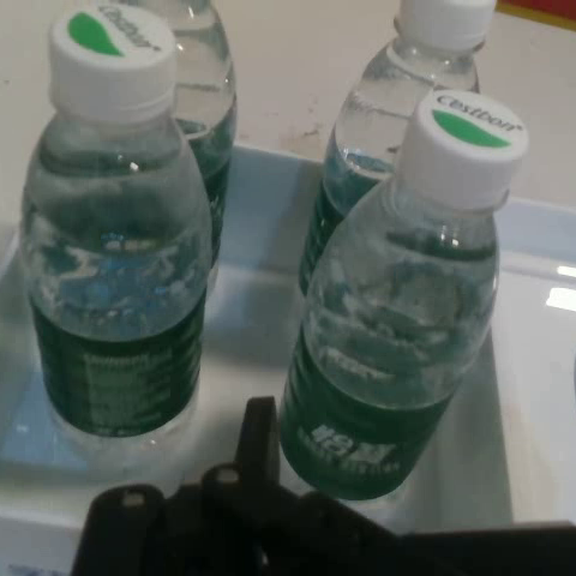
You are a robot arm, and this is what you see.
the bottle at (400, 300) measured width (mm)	57
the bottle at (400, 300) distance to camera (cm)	21.4
